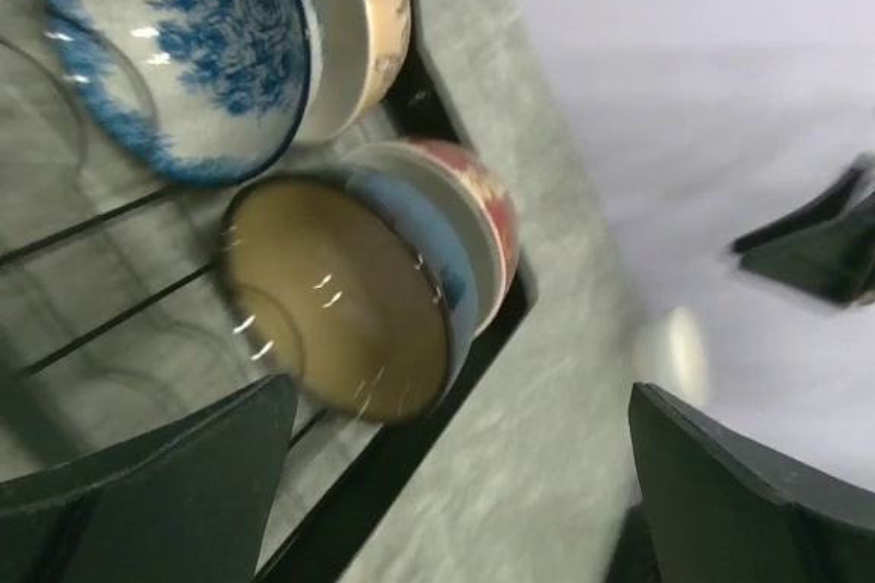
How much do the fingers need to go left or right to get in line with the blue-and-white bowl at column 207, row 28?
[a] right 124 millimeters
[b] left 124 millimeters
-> b
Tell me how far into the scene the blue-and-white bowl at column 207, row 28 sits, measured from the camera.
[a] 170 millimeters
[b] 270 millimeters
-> b
